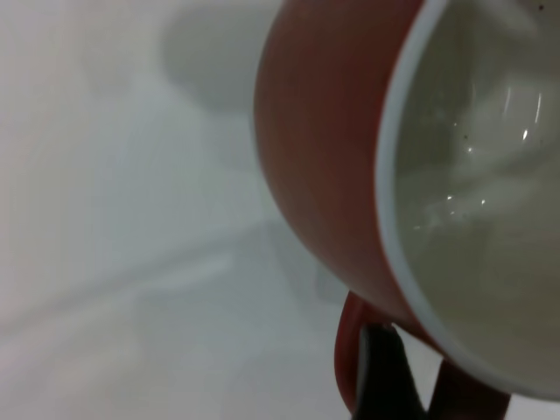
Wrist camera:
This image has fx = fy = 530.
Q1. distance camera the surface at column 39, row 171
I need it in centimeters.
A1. About 14.6 cm.

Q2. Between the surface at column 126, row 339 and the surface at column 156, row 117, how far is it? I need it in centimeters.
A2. About 6.9 cm.

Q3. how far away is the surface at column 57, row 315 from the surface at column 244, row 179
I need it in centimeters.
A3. About 6.9 cm.

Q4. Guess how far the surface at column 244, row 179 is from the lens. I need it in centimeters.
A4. About 15.6 cm.

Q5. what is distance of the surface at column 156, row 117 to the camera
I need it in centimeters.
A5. About 14.6 cm.

